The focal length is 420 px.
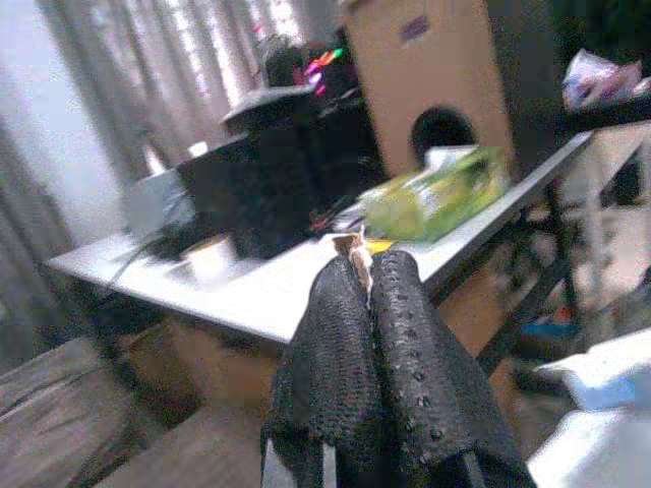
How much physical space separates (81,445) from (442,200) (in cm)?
88.7

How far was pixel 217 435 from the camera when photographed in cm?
76.0

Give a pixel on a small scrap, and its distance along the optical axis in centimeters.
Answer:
(357, 247), 9.7 centimeters

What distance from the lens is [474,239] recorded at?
1.695ft

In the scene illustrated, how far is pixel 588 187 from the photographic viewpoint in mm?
882

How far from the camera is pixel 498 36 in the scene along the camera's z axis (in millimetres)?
602

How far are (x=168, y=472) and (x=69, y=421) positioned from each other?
1.365 feet

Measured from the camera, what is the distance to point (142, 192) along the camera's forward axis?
1.066 m

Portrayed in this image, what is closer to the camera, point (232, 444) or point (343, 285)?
point (343, 285)

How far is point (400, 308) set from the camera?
0.229ft

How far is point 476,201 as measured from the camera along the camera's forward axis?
1.902 ft

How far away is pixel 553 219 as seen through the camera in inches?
34.08

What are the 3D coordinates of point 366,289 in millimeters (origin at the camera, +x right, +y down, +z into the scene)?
(8, 9, 80)

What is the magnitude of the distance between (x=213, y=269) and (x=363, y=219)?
10.77 inches

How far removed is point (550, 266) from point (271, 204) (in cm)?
58.9

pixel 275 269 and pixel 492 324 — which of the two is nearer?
pixel 275 269

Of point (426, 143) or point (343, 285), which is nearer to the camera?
point (343, 285)

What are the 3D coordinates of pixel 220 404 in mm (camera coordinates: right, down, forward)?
(-221, 329, 847)
